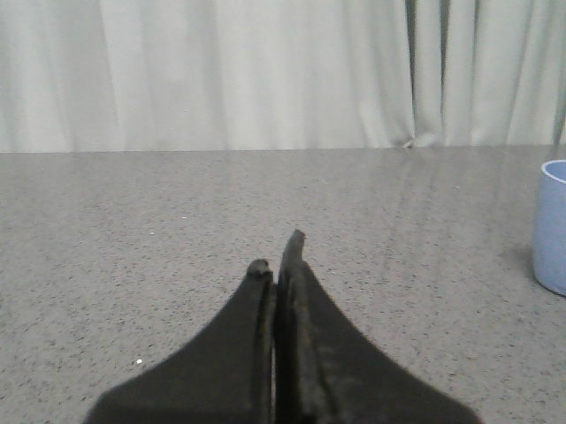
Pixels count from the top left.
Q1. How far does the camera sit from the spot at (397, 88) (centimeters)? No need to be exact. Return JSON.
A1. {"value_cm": 75}

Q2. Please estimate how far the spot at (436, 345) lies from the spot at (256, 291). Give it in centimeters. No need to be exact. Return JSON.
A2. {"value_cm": 27}

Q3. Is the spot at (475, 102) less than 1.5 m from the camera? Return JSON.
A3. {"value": true}

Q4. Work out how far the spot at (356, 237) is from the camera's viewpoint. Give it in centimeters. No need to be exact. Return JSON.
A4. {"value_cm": 48}

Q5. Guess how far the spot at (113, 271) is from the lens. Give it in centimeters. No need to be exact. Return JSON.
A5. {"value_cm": 41}

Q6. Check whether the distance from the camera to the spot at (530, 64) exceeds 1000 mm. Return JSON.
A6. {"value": false}

